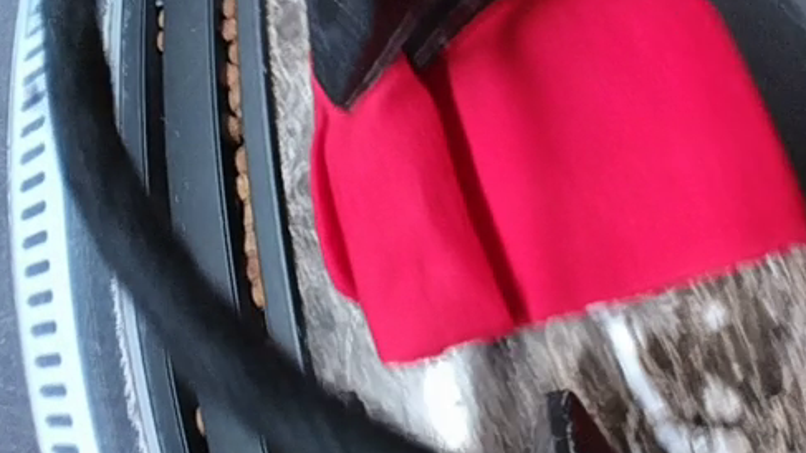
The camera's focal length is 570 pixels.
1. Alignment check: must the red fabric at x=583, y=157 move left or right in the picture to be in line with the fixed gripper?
left
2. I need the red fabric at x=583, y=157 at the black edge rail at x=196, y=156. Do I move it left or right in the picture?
left
